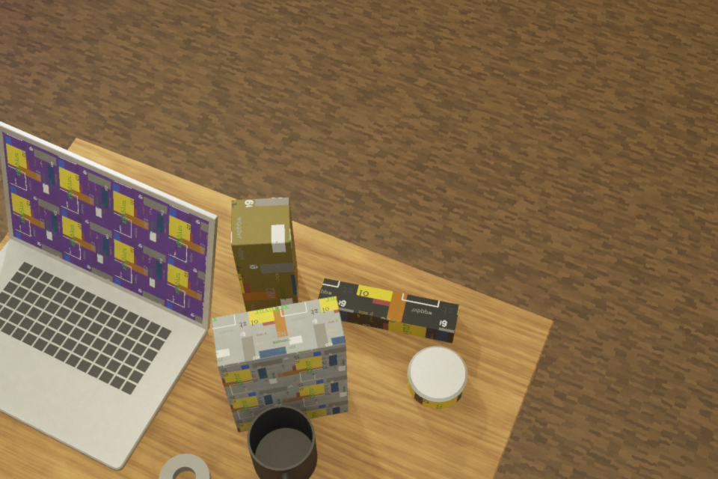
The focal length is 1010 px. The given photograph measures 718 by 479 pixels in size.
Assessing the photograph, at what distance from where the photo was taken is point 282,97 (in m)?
2.850

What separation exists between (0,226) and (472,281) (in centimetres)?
124.0

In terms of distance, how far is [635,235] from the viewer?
2.618 meters

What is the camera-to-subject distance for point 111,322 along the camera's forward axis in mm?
1479

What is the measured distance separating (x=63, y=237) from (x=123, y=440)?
0.320 m

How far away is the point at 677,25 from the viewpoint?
9.786ft

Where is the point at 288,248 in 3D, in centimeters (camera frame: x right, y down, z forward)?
(-9.5, 1.3, 134.6)

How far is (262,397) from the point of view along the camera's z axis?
1313 millimetres

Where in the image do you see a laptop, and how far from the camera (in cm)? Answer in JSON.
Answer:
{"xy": [96, 297], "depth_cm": 150.1}

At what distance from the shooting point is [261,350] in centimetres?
121.6

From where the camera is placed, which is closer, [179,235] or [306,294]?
[179,235]

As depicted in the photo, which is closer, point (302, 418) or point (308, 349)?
point (308, 349)

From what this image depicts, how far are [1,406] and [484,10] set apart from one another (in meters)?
2.044

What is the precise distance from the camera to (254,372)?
124.1 centimetres

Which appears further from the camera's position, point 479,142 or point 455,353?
point 479,142

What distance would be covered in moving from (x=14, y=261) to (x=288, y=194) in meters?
1.211

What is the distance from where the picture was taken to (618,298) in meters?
2.525

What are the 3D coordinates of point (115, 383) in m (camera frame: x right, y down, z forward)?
(-0.346, 0.205, 1.430)
